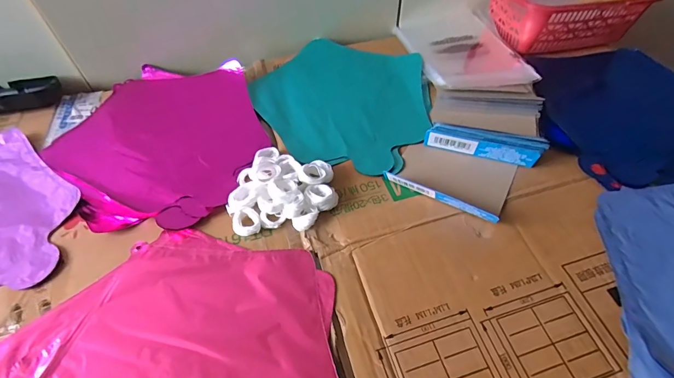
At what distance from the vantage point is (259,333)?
29.6 cm

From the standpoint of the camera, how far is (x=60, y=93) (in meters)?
0.513

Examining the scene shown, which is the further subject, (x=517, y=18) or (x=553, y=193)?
(x=517, y=18)

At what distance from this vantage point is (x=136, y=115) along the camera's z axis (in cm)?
47.5

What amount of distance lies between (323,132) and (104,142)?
0.855 feet

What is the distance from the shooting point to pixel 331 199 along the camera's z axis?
14.20 inches

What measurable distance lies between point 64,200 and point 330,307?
29.7cm

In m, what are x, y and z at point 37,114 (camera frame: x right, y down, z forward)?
(-0.394, -0.097, 0.489)

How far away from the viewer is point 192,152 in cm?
42.8

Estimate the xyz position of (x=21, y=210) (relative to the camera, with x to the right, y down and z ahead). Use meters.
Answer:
(-0.327, 0.022, 0.385)

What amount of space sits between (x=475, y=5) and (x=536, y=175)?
1.184ft

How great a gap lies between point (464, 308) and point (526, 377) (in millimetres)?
63

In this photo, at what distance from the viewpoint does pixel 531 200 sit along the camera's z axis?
371 millimetres

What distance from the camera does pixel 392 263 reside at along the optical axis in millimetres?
331

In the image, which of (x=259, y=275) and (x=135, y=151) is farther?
(x=135, y=151)

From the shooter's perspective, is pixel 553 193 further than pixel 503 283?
Yes

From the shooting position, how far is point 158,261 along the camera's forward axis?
1.098ft

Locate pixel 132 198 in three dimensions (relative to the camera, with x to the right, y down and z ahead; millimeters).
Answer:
(-210, 10, 382)

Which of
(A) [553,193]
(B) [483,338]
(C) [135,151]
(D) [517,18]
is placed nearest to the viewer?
(B) [483,338]

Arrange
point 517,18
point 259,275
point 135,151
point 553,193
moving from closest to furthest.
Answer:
point 259,275 < point 553,193 < point 135,151 < point 517,18

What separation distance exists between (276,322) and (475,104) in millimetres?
339

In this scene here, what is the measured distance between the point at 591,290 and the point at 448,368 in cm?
14.8

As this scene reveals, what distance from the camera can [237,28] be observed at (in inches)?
21.50
